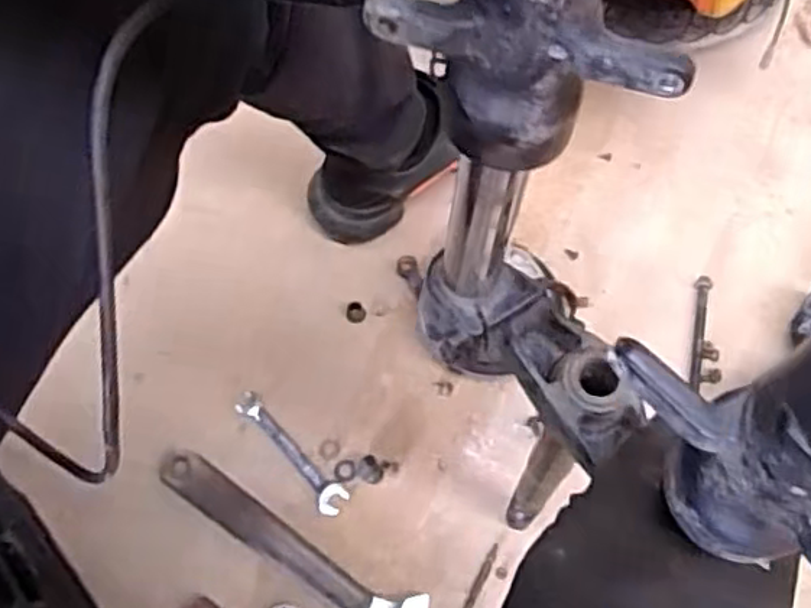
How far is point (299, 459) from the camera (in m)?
0.724
